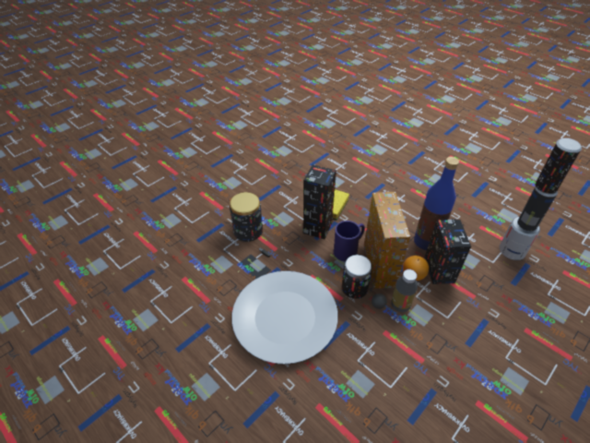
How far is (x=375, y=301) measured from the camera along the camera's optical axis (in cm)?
109.4

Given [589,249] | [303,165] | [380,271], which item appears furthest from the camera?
[303,165]

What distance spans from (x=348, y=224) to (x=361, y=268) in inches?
6.80

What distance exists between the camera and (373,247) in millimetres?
1138

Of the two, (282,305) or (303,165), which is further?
(303,165)

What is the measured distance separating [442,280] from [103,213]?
1.048m

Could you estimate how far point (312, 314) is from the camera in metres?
1.102

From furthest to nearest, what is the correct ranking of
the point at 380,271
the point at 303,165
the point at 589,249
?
the point at 303,165 → the point at 589,249 → the point at 380,271

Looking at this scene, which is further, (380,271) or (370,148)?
(370,148)

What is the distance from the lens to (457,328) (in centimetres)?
107.7

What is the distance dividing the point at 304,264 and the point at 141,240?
0.499 m

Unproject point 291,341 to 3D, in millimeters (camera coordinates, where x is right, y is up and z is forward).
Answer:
(-8, -295, 1049)

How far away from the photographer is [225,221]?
134.2 cm

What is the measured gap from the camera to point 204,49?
2196mm

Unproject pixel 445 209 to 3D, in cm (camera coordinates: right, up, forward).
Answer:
(39.9, 3.3, 113.1)

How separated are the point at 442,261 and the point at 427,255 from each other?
10.9cm

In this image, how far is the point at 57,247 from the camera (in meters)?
1.270

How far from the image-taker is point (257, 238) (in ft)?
4.204

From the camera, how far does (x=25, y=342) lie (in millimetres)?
1056

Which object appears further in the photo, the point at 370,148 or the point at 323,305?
the point at 370,148

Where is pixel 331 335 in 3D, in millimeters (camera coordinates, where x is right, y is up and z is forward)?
(89, -278, 1043)

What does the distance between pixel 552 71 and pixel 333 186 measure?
4.918 feet

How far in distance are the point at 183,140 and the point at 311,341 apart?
970 mm
